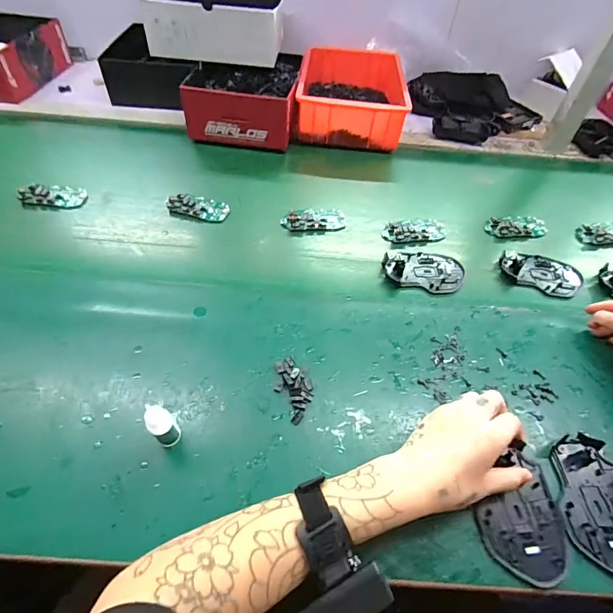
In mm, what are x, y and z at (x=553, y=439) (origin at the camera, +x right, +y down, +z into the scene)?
(256, 138, 392)

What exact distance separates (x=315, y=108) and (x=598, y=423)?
0.628 meters

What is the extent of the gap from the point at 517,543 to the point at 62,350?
0.495 meters

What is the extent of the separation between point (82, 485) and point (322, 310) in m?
0.306

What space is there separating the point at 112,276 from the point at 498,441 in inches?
18.75

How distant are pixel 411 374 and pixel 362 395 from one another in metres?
0.065

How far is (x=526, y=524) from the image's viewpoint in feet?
1.122

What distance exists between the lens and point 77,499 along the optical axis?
1.105 ft

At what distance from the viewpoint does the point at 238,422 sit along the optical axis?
38.6 cm

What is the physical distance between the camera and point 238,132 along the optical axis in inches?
26.92

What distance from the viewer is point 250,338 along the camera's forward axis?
0.446 metres

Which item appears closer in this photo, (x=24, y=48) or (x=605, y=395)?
(x=605, y=395)

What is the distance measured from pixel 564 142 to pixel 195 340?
78.9 centimetres

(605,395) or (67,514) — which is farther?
(605,395)

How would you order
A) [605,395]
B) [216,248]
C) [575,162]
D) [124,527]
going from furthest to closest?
[575,162], [216,248], [605,395], [124,527]

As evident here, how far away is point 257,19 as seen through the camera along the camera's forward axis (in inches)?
25.81

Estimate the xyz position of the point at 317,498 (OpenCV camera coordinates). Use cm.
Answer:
(0.9, 15.1, 29.7)

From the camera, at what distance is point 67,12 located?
50.86 inches

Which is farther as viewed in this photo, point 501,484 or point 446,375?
point 446,375

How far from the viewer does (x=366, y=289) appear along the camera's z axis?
508mm

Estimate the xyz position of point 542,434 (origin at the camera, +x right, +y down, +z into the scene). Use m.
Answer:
(0.249, 0.135, 0.399)

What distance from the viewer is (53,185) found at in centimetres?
59.7

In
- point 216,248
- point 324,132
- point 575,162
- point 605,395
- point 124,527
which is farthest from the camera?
point 575,162
